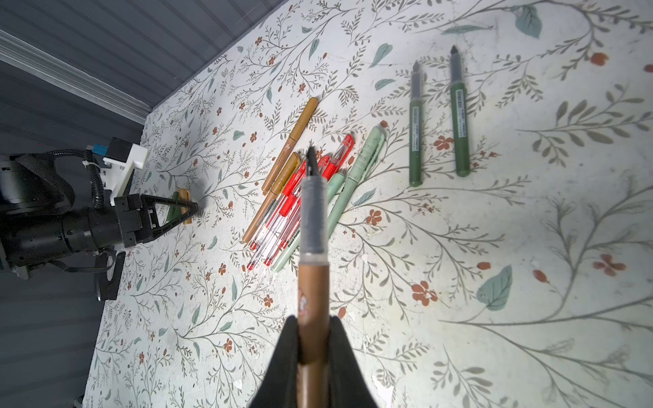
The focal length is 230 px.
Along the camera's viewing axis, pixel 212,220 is 15 inches out.
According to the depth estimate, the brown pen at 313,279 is 3 inches from the camera.
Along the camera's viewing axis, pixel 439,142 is 8 inches out.
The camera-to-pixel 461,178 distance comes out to 8 inches.
